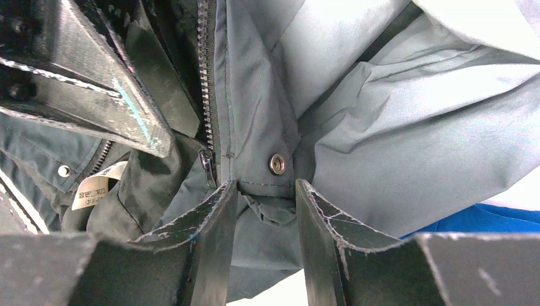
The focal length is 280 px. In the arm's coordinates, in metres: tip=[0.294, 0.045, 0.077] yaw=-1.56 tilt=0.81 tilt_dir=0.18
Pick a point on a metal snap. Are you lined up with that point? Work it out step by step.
Metal snap: at (278, 159)
Where the gripper would land if lowered vertically: (265, 185)
Offset right in the picture: about 0.007 m
Offset up in the picture: about 0.015 m
Picture right, in the arm's axes = (cos(yaw), sin(yaw)) = (cos(-1.56), sin(-1.56)) = (0.011, -1.000)
Picture up, in the arm's axes = (-sin(yaw), cos(yaw)) = (1.000, 0.011)
Move = offset right * picture right + offset up * picture up = 0.007 * (0.011, -1.000) + 0.015 * (1.000, 0.011) = (0.015, -0.007) m
Goal = tip + move = (0.294, 0.045) + (0.015, -0.007) = (0.309, 0.038) m
Distance to move = sqrt(0.015^2 + (-0.007)^2) = 0.017 m
Lined up (within 0.02 m)? 0.017 < 0.02, so yes
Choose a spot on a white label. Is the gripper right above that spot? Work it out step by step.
White label: at (92, 189)
Where the gripper would land if lowered vertically: (265, 185)
Offset right in the picture: about -0.123 m
Offset up in the picture: about -0.010 m
Picture right, in the arm's axes = (cos(yaw), sin(yaw)) = (cos(-1.56), sin(-1.56)) = (0.011, -1.000)
Picture up, in the arm's axes = (-sin(yaw), cos(yaw)) = (1.000, 0.011)
Move = offset right * picture right + offset up * picture up = -0.123 * (0.011, -1.000) + (-0.010) * (1.000, 0.011) = (-0.011, 0.123) m
Goal = tip + move = (0.294, 0.045) + (-0.011, 0.123) = (0.283, 0.168) m
Distance to move = sqrt((-0.011)^2 + 0.123^2) = 0.123 m
Lined up (within 0.02 m)? 0.123 >= 0.02, so no
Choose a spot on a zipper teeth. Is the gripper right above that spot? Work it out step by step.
Zipper teeth: at (106, 153)
Where the gripper would land if lowered vertically: (265, 185)
Offset right in the picture: about -0.162 m
Offset up in the picture: about 0.010 m
Picture right, in the arm's axes = (cos(yaw), sin(yaw)) = (cos(-1.56), sin(-1.56)) = (0.011, -1.000)
Picture up, in the arm's axes = (-sin(yaw), cos(yaw)) = (1.000, 0.011)
Move = offset right * picture right + offset up * picture up = -0.162 * (0.011, -1.000) + 0.010 * (1.000, 0.011) = (0.008, 0.162) m
Goal = tip + move = (0.294, 0.045) + (0.008, 0.162) = (0.302, 0.207) m
Distance to move = sqrt(0.008^2 + 0.162^2) = 0.162 m
Lined up (within 0.02 m)? 0.162 >= 0.02, so no
